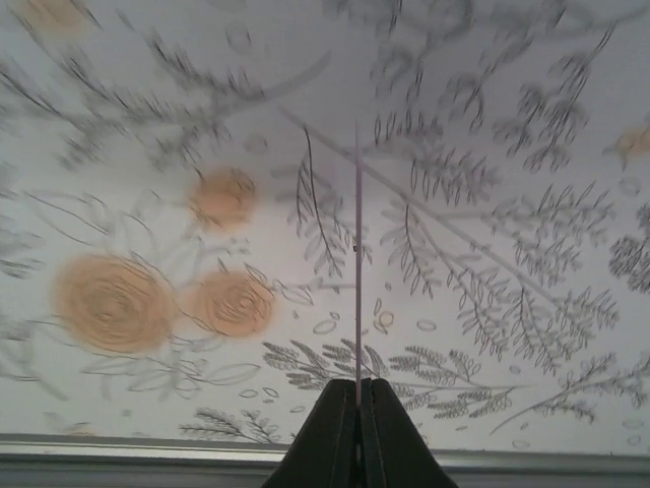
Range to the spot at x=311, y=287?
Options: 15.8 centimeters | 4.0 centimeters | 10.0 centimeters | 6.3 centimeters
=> 15.8 centimeters
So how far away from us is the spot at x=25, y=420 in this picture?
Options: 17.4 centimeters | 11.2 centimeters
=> 17.4 centimeters
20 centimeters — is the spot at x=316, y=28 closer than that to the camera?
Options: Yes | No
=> Yes
